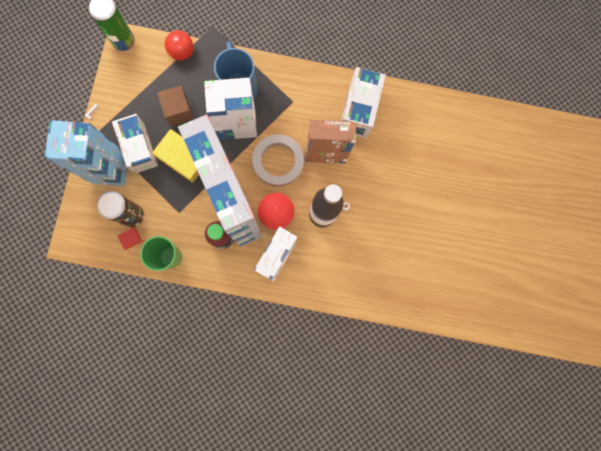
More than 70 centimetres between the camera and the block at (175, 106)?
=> yes
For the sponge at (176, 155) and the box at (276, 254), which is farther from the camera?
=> the sponge
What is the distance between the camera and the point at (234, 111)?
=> roughly 89.6 centimetres
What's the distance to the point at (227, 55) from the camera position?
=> roughly 98.1 centimetres
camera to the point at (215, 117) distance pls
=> roughly 91.7 centimetres
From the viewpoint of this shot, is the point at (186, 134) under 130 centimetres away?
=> yes
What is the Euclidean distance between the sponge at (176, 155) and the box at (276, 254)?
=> roughly 33.3 centimetres
